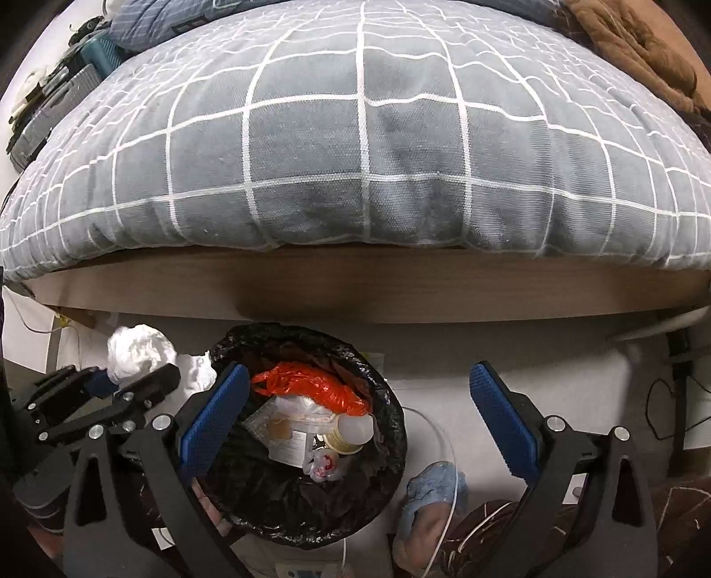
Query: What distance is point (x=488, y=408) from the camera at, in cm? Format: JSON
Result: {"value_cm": 9.3}
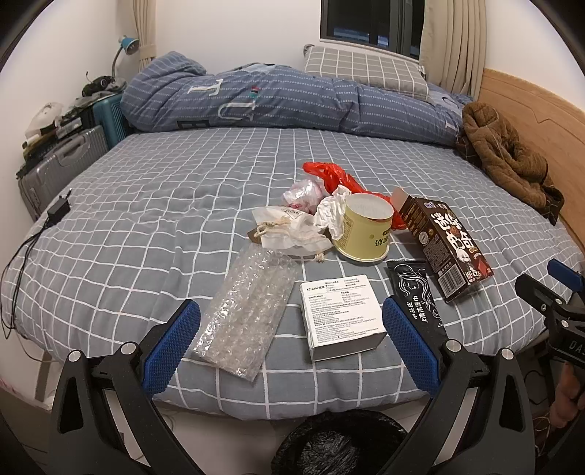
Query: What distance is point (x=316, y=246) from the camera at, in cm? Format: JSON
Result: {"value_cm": 29.8}
